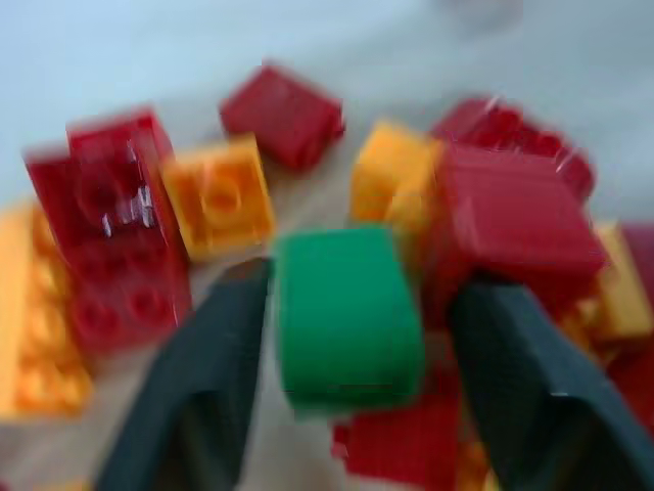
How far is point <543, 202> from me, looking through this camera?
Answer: roughly 0.094 meters
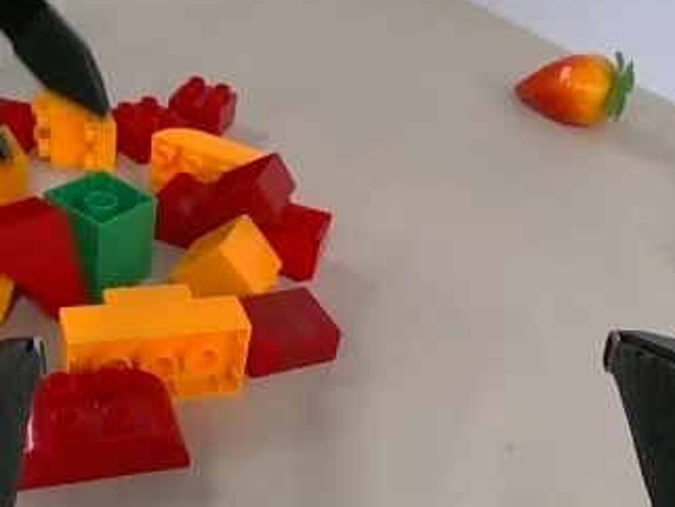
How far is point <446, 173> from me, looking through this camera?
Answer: roughly 0.497 meters
